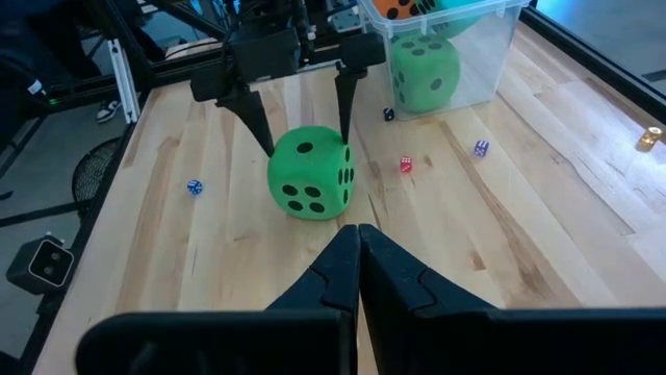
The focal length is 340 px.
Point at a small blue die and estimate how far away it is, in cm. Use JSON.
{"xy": [482, 146], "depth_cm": 41.0}
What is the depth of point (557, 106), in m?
0.45
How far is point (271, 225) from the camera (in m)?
0.40
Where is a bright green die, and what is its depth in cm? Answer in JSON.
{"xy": [310, 163], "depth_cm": 34.2}
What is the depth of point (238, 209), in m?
0.42
